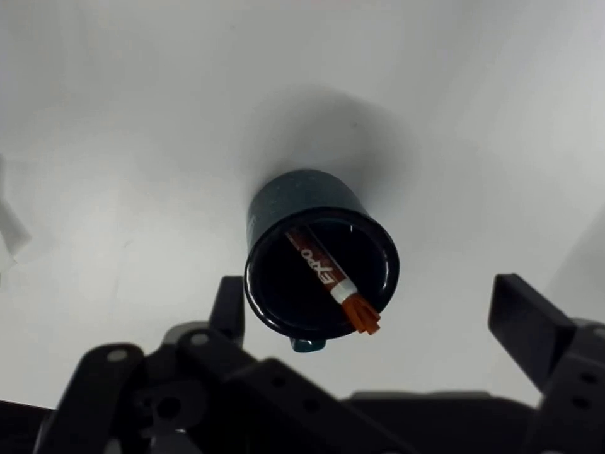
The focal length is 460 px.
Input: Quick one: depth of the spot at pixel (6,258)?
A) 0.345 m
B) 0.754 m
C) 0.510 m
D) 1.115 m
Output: A
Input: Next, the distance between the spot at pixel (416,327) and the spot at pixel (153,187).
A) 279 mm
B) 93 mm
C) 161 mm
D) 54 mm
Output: A
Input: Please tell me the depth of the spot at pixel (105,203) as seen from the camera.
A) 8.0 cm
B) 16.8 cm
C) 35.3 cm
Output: C
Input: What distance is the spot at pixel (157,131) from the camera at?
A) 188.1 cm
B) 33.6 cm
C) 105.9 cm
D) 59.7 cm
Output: B
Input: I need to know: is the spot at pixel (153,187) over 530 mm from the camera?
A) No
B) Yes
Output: A
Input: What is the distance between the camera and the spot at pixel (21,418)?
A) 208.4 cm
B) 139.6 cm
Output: B
